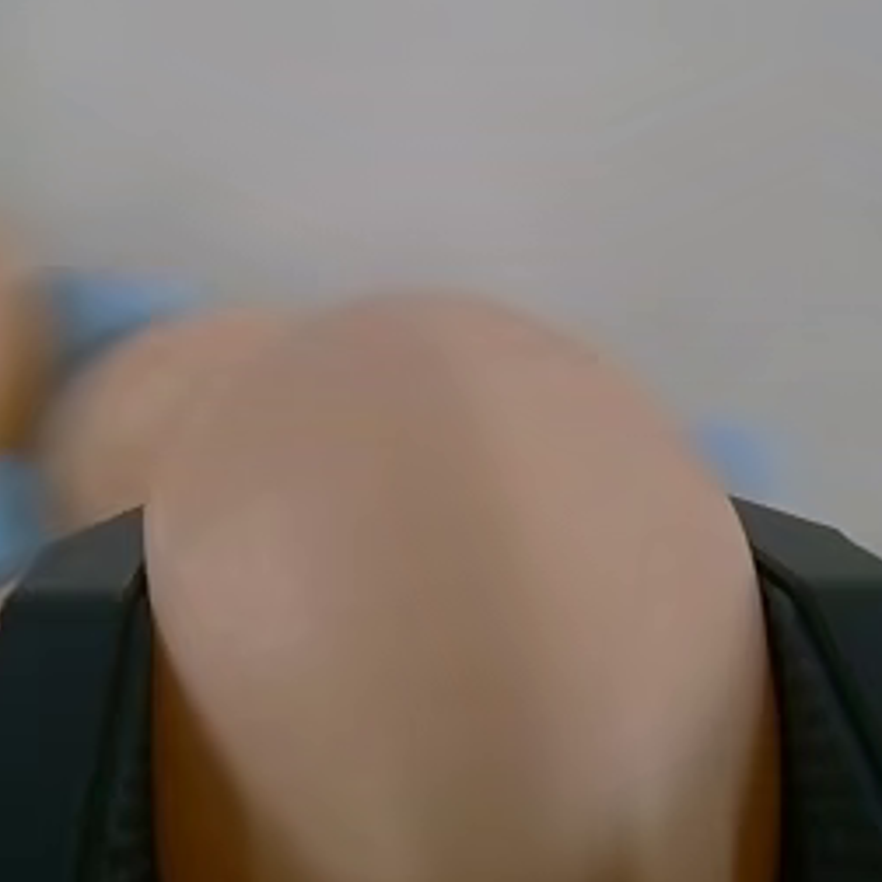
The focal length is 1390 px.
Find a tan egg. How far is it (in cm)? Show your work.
Location: (470, 729)
Endpoints: (157, 725), (772, 697)
Span in pixels = √((772 - 157)² + (725 - 697)²) = 616 px
Actual span ≈ 3.3 cm
Distance = focal length · actual span / span in pixels = 1390 · 3.3 / 616 = 7.4 cm
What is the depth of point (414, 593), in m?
0.07
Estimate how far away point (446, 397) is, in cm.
8.0
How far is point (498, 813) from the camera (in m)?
0.07
